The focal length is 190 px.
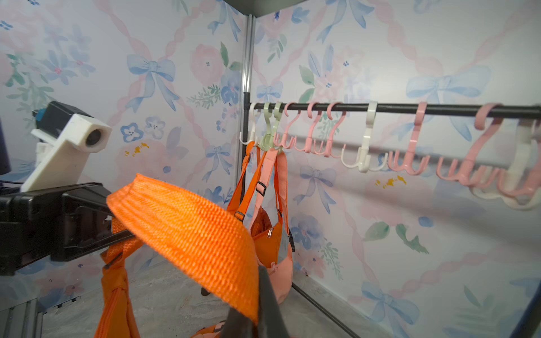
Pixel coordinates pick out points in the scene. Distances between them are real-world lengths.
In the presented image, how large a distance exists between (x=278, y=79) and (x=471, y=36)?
538 millimetres

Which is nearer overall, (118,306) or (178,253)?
(178,253)

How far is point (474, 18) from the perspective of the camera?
42.3 cm

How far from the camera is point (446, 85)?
0.460 meters

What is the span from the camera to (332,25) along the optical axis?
0.626 m

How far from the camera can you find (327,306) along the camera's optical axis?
2.042 feet

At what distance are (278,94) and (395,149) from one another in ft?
1.518

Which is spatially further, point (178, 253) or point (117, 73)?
point (117, 73)

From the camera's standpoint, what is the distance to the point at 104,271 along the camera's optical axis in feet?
0.773

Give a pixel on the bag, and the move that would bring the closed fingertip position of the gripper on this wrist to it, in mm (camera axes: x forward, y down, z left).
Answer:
[114,292], offset (141, 93, 180)

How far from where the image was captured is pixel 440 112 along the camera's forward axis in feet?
0.965

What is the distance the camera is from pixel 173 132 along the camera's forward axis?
27.74 inches

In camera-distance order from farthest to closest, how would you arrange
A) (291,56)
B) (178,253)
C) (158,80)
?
(291,56) → (158,80) → (178,253)

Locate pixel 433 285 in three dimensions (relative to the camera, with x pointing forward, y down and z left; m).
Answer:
(0.498, 0.286, -0.462)

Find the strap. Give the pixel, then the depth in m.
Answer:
(190, 234), 0.070 m

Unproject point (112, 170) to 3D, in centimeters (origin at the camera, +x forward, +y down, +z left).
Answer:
(59.3, 0.3, 45.7)

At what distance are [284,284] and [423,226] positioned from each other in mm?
424

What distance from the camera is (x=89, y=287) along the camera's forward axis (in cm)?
63.3

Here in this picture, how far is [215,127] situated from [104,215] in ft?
2.148
